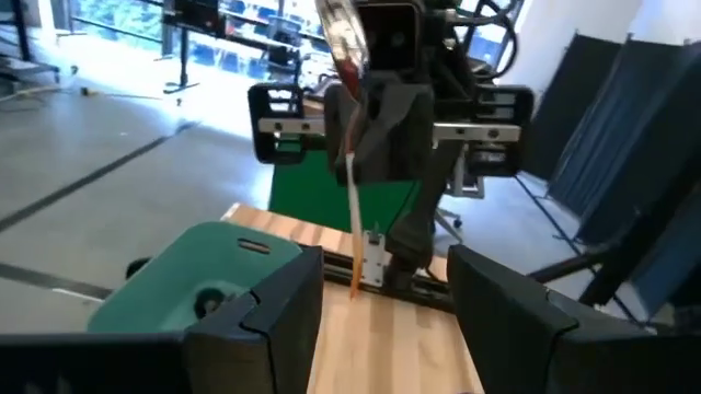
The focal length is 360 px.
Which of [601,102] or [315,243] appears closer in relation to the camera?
[315,243]

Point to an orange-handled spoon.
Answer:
(355,212)

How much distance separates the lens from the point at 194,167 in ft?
8.606

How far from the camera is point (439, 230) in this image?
274.0cm

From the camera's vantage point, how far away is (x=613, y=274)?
2.078 ft

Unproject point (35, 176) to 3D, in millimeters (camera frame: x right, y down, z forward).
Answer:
(-1862, -139, 2053)

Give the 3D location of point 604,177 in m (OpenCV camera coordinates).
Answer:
(2.317, -0.210, 3.261)

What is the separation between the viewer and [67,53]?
3909 mm

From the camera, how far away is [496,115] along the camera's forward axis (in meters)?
0.223

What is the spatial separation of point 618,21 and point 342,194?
3.813 meters

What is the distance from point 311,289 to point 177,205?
7.689ft

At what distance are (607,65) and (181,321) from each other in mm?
4524

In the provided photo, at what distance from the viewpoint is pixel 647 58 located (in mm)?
3110

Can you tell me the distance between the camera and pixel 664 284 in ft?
8.049

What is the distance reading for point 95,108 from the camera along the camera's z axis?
307.6cm

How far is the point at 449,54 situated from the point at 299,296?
22.1 cm

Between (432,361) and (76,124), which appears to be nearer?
(432,361)

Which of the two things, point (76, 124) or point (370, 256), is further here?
point (76, 124)
